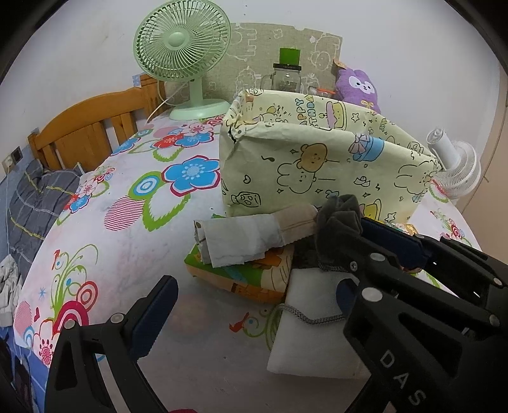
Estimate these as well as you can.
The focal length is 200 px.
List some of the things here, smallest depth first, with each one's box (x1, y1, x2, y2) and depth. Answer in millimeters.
1. white folded cloth: [267, 268, 370, 378], 94 mm
2. white folded cloth: [195, 204, 317, 268], 116 mm
3. yellow cartoon storage box: [220, 89, 441, 223], 119 mm
4. glass jar: [260, 63, 301, 93], 382 mm
5. purple plush toy: [334, 68, 380, 113], 408 mm

